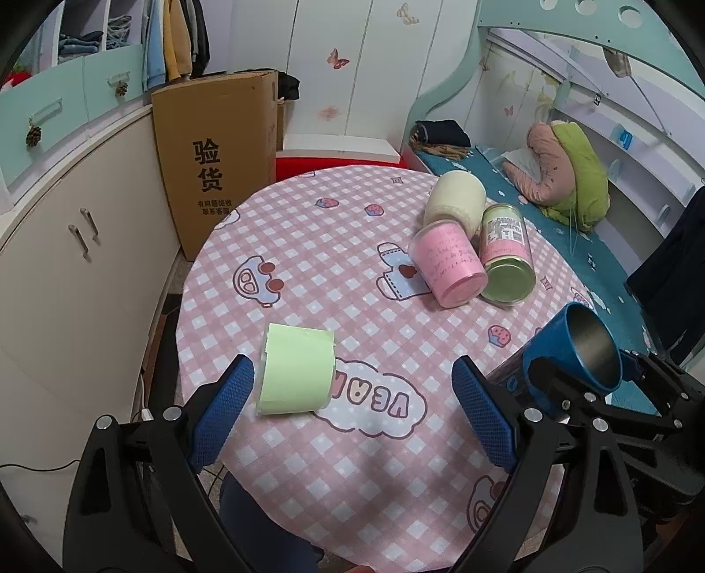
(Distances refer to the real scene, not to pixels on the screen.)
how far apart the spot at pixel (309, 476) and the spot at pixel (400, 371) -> 10.9 cm
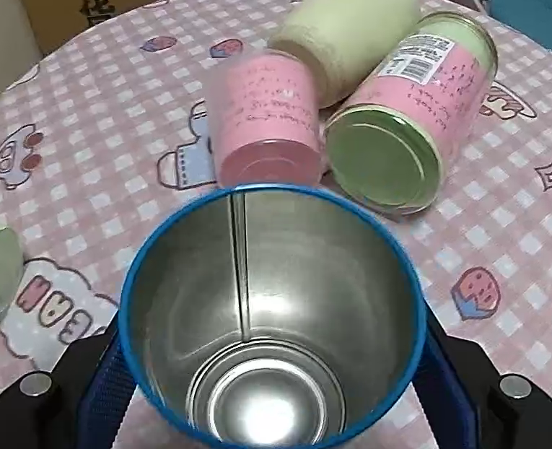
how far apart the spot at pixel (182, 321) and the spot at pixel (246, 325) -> 2.5 cm
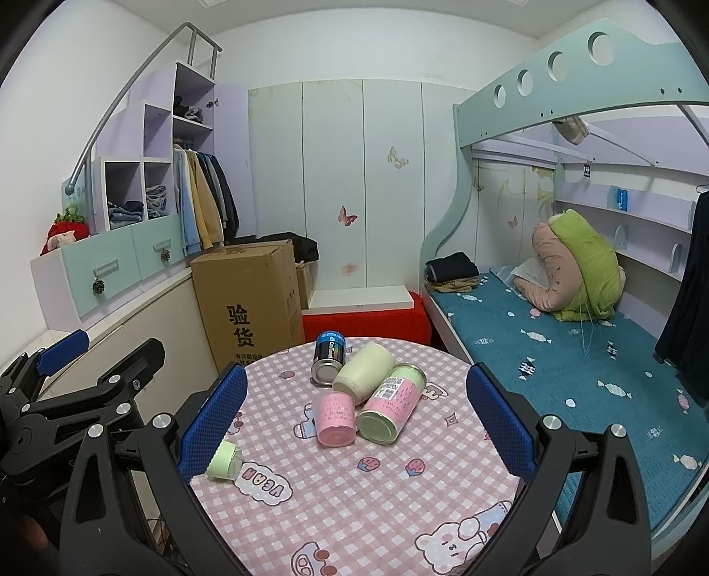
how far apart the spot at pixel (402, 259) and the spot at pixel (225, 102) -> 163.0 cm
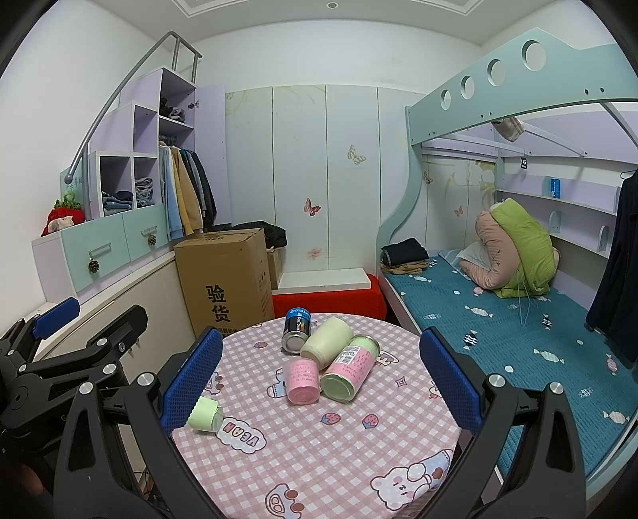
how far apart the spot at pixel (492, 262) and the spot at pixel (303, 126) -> 157.5 cm
